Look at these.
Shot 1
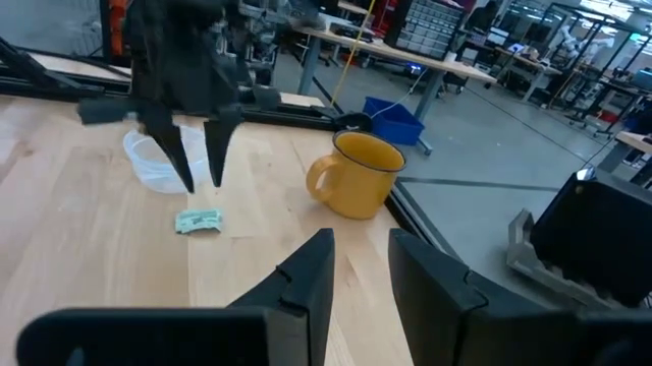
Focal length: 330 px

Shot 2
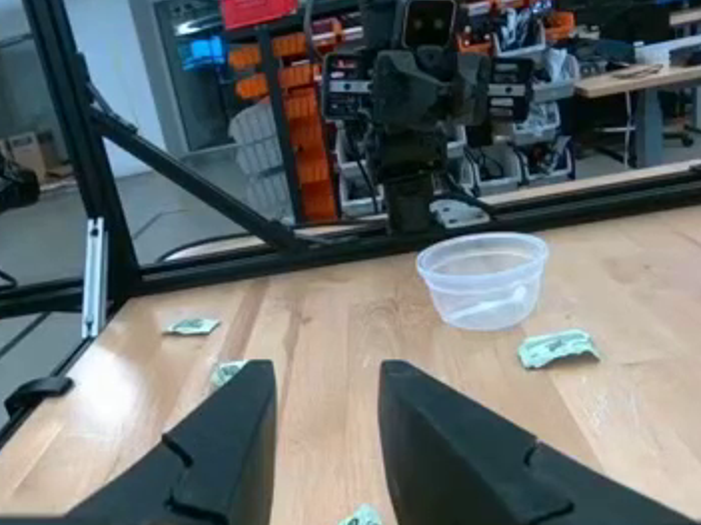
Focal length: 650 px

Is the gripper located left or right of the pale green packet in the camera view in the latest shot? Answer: left
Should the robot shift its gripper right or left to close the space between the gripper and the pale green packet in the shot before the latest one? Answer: left
